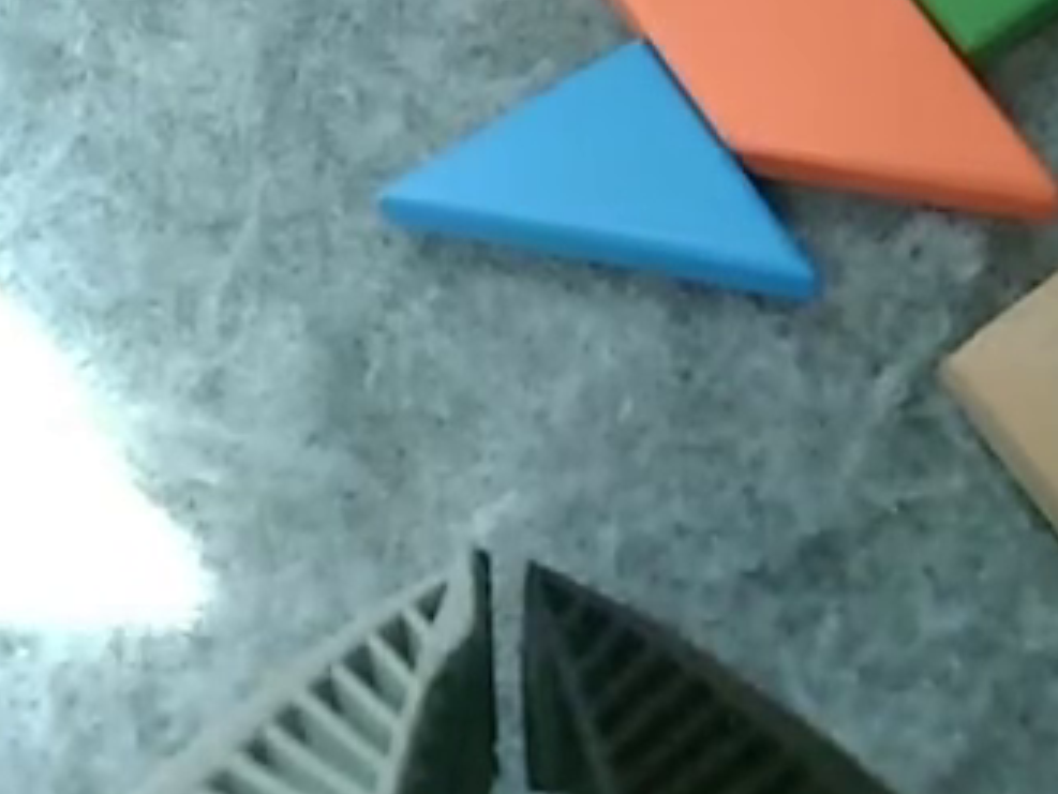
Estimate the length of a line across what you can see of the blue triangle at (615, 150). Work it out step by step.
Actual size: about 2.2 cm
Endpoints: (595, 261), (635, 43)
Apparent size = sqrt((635 - 595)^2 + (261 - 43)^2) = 222 px
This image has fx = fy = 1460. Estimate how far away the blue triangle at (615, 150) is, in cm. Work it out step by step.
Distance from the camera = focal length * actual size / apparent size = 1460 * 2.2 / 222 = 14.5 cm
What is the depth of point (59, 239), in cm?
14.7
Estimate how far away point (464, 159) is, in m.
0.139
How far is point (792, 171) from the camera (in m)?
0.141
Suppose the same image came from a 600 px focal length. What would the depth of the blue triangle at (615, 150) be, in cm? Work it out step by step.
Distance from the camera = focal length * actual size / apparent size = 600 * 2.2 / 222 = 5.9 cm
